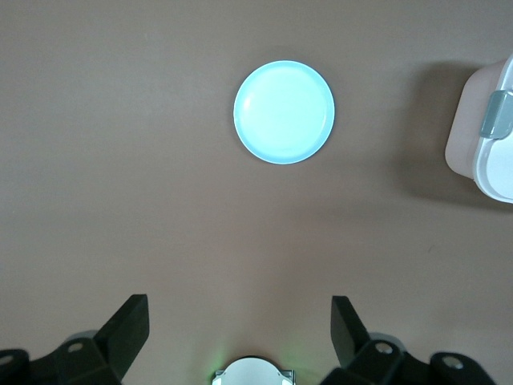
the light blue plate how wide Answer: 18.4 cm.
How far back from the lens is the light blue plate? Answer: 58.2 cm.
